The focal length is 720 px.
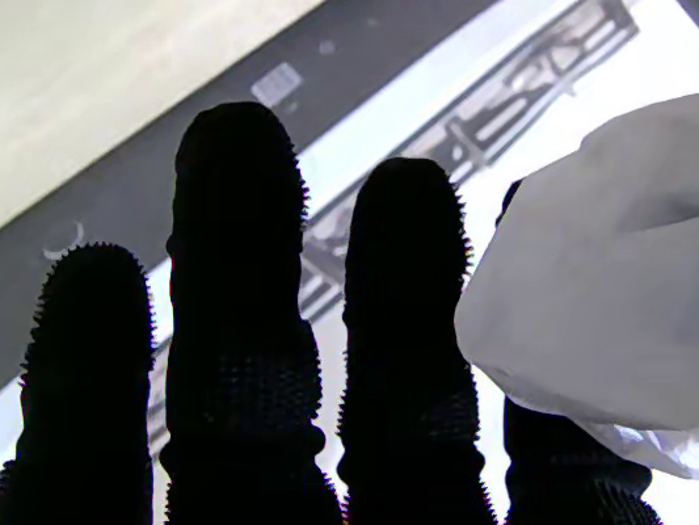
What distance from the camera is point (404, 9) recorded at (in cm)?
42.6

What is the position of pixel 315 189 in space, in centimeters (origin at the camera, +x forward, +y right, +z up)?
(40.3, -1.7, 4.1)

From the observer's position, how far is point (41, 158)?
0.352 metres

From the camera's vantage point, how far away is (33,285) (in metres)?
0.381

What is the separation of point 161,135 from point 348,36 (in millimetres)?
121

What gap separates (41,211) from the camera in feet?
1.271

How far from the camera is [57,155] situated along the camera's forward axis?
1.177 ft

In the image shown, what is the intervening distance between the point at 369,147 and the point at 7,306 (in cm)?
19.8

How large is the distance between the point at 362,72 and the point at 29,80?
0.607 ft

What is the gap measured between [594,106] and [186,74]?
24.5cm

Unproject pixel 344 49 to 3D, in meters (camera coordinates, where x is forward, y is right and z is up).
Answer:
(0.419, -0.002, 0.126)

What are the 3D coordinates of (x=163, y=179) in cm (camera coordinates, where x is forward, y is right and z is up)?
(39.6, -9.7, 4.5)

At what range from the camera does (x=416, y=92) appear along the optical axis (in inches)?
16.50

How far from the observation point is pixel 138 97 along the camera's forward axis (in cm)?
36.3

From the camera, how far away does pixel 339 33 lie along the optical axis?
42.1 centimetres

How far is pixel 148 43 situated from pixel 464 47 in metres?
0.191

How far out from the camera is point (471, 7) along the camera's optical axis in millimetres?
431
